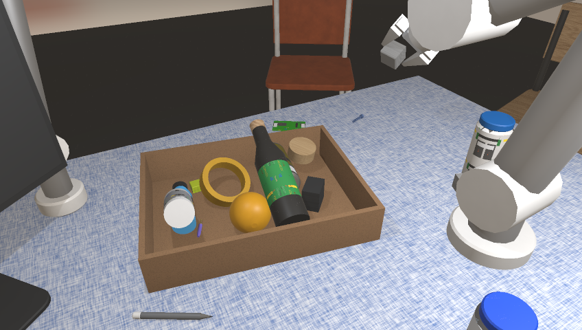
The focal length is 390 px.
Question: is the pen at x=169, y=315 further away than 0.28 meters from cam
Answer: Yes.

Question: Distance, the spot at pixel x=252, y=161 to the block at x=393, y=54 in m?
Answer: Roughly 0.375 meters.

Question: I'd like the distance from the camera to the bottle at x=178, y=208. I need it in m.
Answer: About 0.611 meters from the camera.

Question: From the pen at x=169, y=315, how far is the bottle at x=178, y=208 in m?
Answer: roughly 0.157 meters

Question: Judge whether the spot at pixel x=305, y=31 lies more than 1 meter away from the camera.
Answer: Yes.

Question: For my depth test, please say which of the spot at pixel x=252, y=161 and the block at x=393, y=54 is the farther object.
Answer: The spot at pixel x=252, y=161, by depth.

